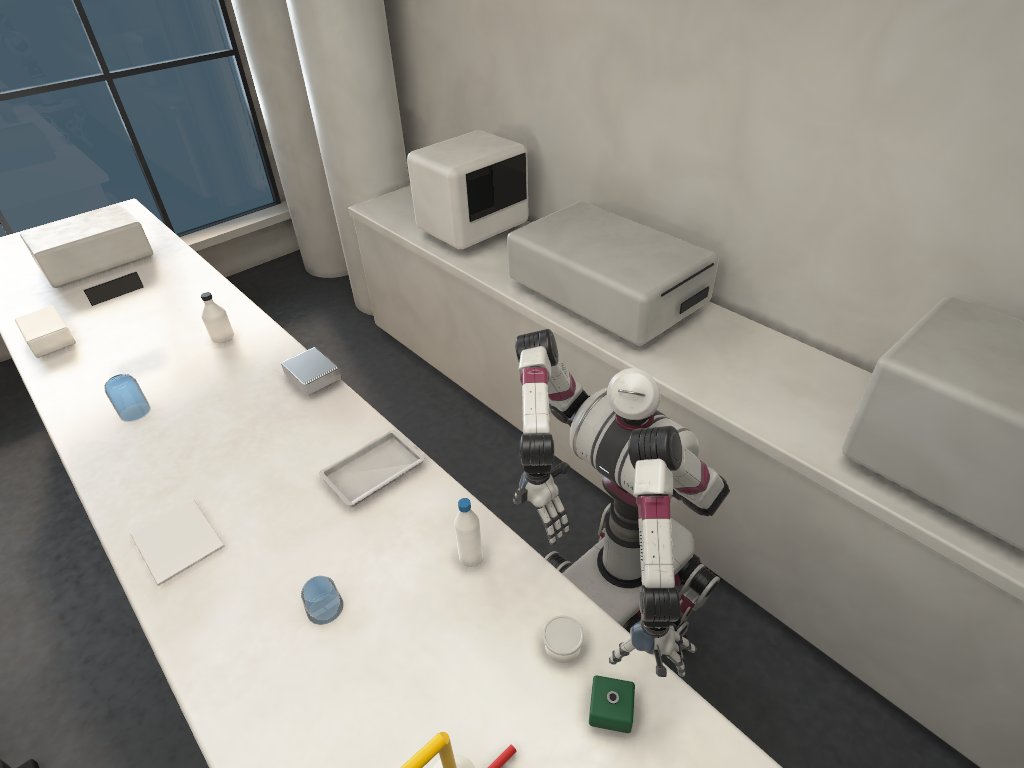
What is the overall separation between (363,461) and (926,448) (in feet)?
5.698

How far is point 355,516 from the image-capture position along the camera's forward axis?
1996mm

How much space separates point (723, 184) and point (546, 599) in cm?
180.7

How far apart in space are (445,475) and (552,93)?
1.984m

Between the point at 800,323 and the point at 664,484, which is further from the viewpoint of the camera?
the point at 800,323

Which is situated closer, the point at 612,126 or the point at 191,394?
the point at 191,394

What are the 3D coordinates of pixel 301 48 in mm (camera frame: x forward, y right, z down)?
(3462, -1154, -1840)

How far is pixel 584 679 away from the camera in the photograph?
5.168 ft

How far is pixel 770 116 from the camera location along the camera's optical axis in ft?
7.571

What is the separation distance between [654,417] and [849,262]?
47.07 inches

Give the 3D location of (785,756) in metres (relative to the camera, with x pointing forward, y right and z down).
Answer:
(2.221, 0.962, 1.310)

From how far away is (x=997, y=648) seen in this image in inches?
73.38

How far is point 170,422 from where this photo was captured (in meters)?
2.371

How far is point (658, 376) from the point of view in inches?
96.31

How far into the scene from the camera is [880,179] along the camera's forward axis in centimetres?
212.7

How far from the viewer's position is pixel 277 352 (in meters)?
2.691

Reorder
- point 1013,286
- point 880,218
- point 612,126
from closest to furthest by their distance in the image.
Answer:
point 1013,286
point 880,218
point 612,126

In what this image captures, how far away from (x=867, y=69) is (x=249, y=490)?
7.940ft

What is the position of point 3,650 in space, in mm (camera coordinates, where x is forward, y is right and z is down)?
(2632, -2120, 1111)

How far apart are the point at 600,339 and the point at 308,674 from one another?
1.651 m

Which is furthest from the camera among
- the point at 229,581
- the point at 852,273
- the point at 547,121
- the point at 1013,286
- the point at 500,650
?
the point at 547,121

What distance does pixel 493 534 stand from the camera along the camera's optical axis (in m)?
1.924

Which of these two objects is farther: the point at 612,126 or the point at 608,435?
the point at 612,126
